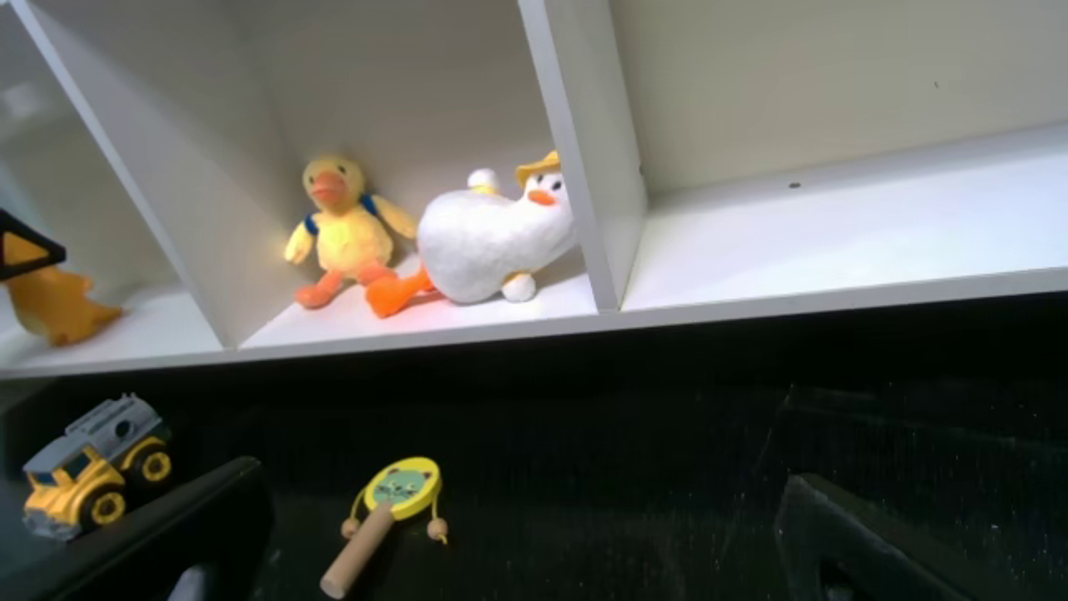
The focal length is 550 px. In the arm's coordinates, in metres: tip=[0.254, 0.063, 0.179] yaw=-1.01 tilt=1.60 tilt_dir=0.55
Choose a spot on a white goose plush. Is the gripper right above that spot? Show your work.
White goose plush: pixel (494, 236)
Where the gripper would land: below the image
Error right in the image ≈ -0.038 m
Error up in the image ≈ 0.255 m
Image right, in the arm's axes = (cos(yaw), sin(yaw)) = (cos(-1.01), sin(-1.01)) = (0.532, -0.847)
Image up, in the arm's axes = (-sin(yaw), cos(yaw)) = (0.847, 0.532)
Move = error right × image right + error up × image up = -0.038 × (0.532, -0.847) + 0.255 × (0.847, 0.532) = (0.196, 0.168) m
New position = tip + move = (0.254, 0.063) + (0.196, 0.168) = (0.450, 0.231) m
Distance to move = √(0.196² + 0.168²) = 0.258 m
Lined up (within 0.02 m)? 0.258 ≥ 0.02, so no
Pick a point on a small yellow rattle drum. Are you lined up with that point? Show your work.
Small yellow rattle drum: pixel (397, 493)
Where the gripper would land: below the image
Error right in the image ≈ -0.135 m
Error up in the image ≈ 0.176 m
Image right, in the arm's axes = (cos(yaw), sin(yaw)) = (cos(-1.01), sin(-1.01)) = (0.532, -0.847)
Image up, in the arm's axes = (-sin(yaw), cos(yaw)) = (0.847, 0.532)
Move = error right × image right + error up × image up = -0.135 × (0.532, -0.847) + 0.176 × (0.847, 0.532) = (0.077, 0.208) m
New position = tip + move = (0.254, 0.063) + (0.077, 0.208) = (0.331, 0.271) m
Distance to move = √(0.077² + 0.208²) = 0.222 m
Lined up (within 0.02 m)? 0.222 ≥ 0.02, so no
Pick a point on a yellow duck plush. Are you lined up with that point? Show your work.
Yellow duck plush: pixel (346, 232)
Where the gripper would land: below the image
Error right in the image ≈ -0.180 m
Error up in the image ≈ 0.368 m
Image right, in the arm's axes = (cos(yaw), sin(yaw)) = (cos(-1.01), sin(-1.01)) = (0.532, -0.847)
Image up, in the arm's axes = (-sin(yaw), cos(yaw)) = (0.847, 0.532)
Move = error right × image right + error up × image up = -0.180 × (0.532, -0.847) + 0.368 × (0.847, 0.532) = (0.216, 0.348) m
New position = tip + move = (0.254, 0.063) + (0.216, 0.348) = (0.470, 0.411) m
Distance to move = √(0.216² + 0.348²) = 0.410 m
Lined up (within 0.02 m)? 0.410 ≥ 0.02, so no
